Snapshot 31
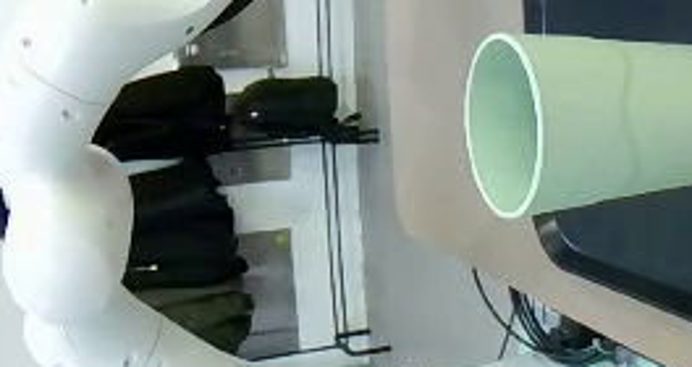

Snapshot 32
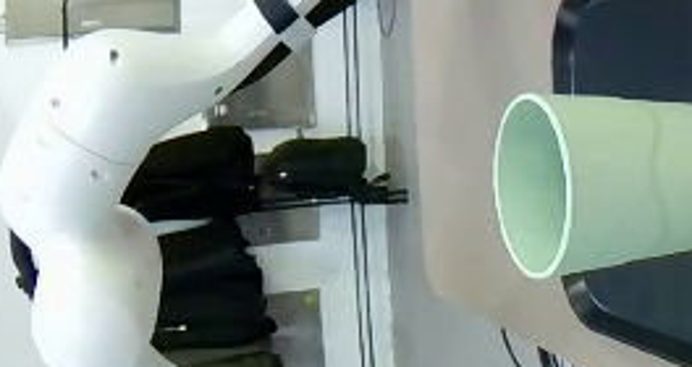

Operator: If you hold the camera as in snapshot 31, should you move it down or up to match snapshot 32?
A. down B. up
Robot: B. up
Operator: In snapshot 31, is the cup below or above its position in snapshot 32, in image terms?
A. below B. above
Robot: B. above
